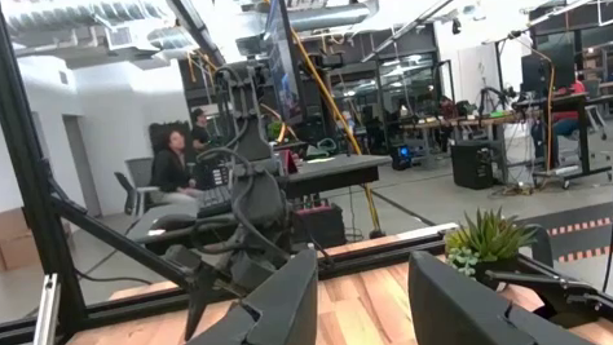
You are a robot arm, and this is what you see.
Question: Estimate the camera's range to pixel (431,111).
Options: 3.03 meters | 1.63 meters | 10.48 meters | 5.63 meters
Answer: 5.63 meters

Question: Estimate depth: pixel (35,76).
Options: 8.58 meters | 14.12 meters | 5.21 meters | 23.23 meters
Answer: 5.21 meters

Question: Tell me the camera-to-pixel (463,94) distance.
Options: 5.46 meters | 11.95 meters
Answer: 5.46 meters

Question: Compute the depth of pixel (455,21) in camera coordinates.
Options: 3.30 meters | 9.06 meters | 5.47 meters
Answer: 5.47 meters

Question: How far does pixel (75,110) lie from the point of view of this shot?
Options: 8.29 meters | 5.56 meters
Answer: 5.56 meters

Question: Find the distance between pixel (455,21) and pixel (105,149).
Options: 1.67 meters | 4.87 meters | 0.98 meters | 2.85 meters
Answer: 4.87 meters

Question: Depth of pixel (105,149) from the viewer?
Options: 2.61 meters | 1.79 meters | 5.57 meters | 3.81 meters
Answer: 5.57 meters

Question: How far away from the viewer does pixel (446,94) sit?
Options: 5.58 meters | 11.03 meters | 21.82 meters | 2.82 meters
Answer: 5.58 meters

